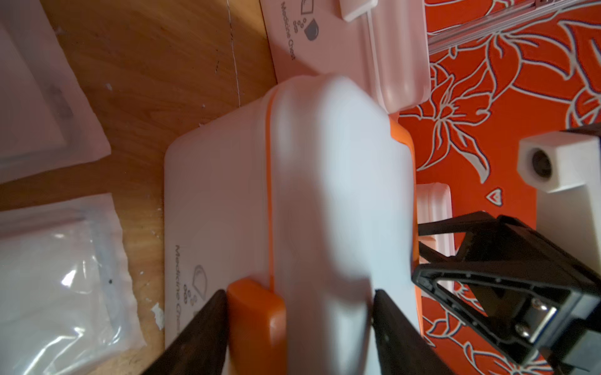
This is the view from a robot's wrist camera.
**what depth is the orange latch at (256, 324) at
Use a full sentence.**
In camera coordinates, the orange latch at (256, 324) has a depth of 3.0 in.

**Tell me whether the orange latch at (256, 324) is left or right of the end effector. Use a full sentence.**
Compared with the jaws, the orange latch at (256, 324) is off to the left.

